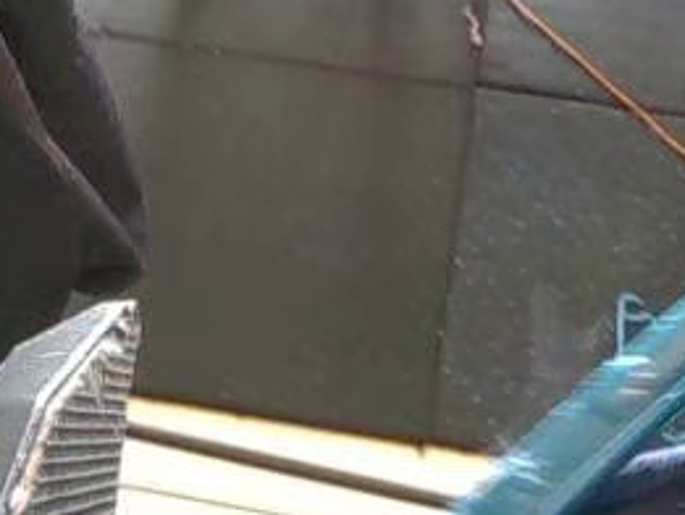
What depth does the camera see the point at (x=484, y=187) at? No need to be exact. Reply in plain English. Maybe 1041 millimeters.
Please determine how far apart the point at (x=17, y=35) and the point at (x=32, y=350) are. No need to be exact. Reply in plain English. Best guess: 349 millimeters.
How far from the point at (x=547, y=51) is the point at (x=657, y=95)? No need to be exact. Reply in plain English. approx 131 millimeters
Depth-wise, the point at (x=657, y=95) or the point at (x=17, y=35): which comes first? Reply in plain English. It's the point at (x=17, y=35).
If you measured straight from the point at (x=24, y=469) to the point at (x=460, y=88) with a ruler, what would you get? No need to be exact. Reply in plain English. They're about 1077 millimeters apart.
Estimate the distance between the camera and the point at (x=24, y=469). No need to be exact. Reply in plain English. 80 millimeters from the camera.
